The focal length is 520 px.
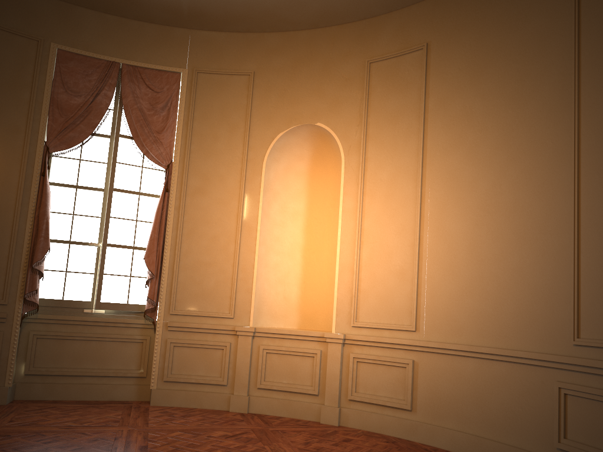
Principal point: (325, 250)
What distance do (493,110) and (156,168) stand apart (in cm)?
362

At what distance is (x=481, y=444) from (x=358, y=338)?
150 cm

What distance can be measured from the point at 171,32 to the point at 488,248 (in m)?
4.35

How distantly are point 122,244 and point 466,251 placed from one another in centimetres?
370

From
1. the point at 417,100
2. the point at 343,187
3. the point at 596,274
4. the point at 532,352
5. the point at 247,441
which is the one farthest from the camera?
the point at 343,187

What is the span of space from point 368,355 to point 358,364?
0.53 feet

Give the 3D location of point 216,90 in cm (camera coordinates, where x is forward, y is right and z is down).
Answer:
(600, -125, -183)

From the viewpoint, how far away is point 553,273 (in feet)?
12.4

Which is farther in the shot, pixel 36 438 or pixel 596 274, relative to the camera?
pixel 36 438

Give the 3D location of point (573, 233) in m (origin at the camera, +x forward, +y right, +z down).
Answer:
(3.64, 1.73, -0.11)

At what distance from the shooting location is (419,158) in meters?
5.02

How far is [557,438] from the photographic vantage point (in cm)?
358

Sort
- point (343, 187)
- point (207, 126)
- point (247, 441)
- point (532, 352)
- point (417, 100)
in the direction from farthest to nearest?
point (207, 126)
point (343, 187)
point (417, 100)
point (247, 441)
point (532, 352)

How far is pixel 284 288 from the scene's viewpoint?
597cm

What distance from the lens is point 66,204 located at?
5.72 metres

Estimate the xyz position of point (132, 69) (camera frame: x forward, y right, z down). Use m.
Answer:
(5.91, -2.18, -2.05)

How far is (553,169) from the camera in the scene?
3.90 metres

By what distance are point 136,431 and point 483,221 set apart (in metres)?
3.42

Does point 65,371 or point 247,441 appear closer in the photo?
point 247,441

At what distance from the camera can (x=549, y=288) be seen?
12.5ft

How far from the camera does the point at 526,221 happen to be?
4.07 metres

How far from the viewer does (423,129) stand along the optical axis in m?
5.04

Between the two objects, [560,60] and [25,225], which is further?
[25,225]
